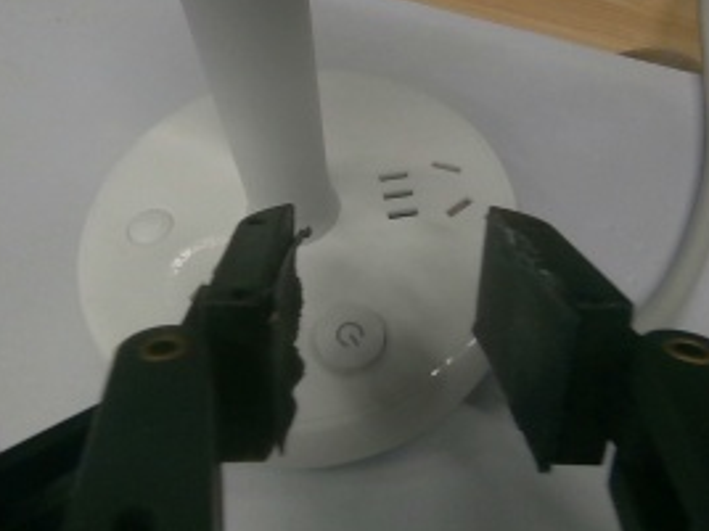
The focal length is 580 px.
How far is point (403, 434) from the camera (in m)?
0.128
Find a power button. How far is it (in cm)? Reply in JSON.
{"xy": [350, 331], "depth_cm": 12.8}
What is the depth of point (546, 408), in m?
0.077
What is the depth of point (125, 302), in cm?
13.9
